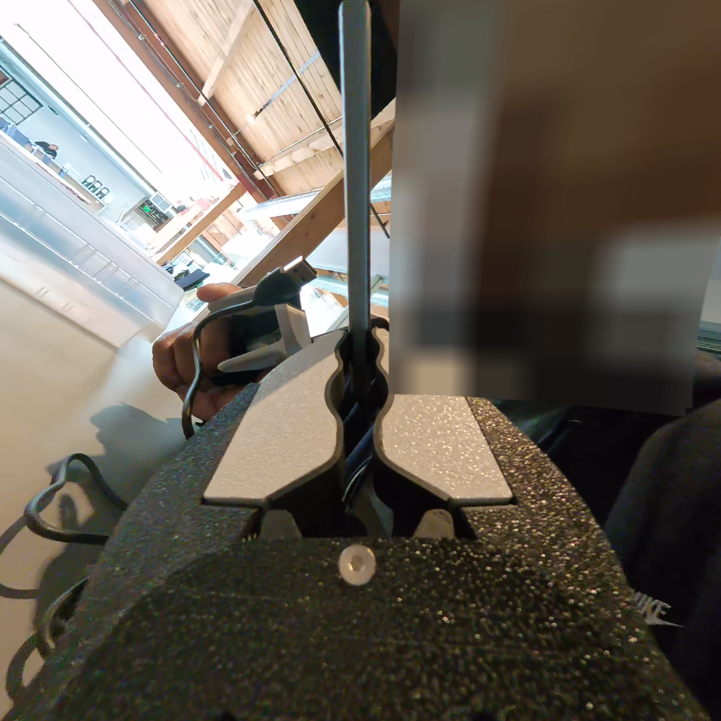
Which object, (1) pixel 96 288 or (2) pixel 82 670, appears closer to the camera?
(2) pixel 82 670

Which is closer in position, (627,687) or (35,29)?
(627,687)

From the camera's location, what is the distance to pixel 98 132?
4657mm

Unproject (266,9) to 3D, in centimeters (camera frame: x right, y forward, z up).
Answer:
(-93.3, 301.1, 349.7)

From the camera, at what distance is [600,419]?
10.21 inches

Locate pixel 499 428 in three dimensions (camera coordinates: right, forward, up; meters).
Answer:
(0.036, 0.079, -0.018)

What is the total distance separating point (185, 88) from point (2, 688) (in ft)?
22.59

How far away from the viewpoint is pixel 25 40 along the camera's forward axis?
401.7cm

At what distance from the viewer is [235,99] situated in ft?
14.85

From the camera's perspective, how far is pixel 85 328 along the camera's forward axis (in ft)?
1.13

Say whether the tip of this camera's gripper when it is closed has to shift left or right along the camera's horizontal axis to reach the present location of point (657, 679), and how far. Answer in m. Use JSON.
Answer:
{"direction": "right", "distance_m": 0.041}

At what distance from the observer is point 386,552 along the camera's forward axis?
0.165ft

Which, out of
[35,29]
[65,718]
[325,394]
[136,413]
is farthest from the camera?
[35,29]

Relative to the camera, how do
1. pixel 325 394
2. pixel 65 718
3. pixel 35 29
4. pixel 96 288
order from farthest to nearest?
pixel 35 29 → pixel 96 288 → pixel 325 394 → pixel 65 718

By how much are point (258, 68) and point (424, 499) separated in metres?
5.31

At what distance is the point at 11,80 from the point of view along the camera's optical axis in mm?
4091

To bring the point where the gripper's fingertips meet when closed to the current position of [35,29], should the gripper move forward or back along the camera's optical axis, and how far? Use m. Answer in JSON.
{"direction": "forward", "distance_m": 3.878}

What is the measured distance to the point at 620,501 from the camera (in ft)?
0.76

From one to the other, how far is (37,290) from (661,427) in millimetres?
591

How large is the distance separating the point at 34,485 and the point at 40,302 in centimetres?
28.1

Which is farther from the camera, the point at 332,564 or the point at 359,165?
the point at 359,165

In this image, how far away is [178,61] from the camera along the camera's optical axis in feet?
14.05

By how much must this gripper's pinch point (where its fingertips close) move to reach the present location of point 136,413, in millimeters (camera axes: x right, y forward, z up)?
(-194, 121, -58)

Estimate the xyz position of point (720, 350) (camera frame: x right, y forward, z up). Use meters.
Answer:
(1.970, 1.656, 0.057)

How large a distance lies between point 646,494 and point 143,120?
23.344 feet

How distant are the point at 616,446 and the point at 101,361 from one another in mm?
475

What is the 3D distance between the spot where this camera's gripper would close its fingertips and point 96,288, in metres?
0.36
